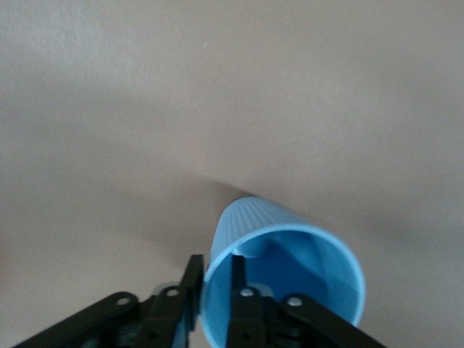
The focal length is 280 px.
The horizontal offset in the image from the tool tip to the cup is 5.5 cm to the right.
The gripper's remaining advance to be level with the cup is 5.3 cm.
